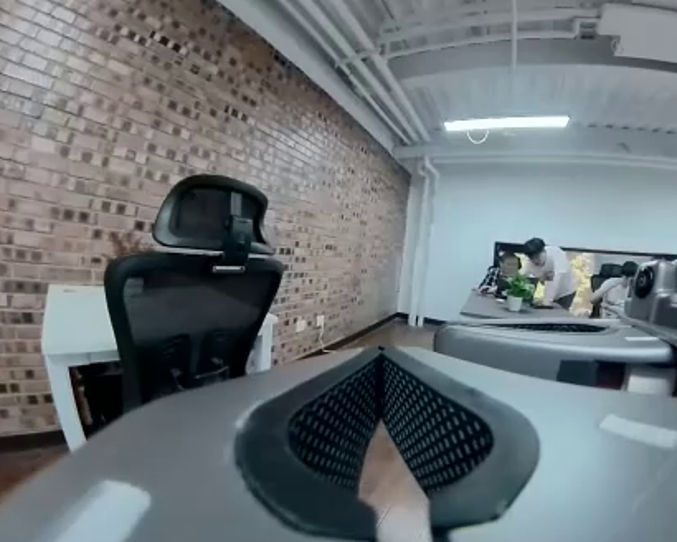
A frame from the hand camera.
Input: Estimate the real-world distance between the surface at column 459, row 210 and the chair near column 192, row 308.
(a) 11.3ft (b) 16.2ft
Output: (a)
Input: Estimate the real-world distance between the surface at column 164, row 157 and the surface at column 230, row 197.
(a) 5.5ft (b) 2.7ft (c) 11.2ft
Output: (b)
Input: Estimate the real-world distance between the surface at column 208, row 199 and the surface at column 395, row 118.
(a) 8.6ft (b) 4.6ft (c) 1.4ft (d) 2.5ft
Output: (a)
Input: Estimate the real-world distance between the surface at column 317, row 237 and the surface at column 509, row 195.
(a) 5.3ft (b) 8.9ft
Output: (b)
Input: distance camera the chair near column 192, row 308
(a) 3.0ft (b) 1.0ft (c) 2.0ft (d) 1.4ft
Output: (c)
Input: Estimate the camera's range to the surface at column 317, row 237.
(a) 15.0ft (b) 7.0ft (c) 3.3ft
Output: (b)
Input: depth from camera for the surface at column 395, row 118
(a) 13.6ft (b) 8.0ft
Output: (b)
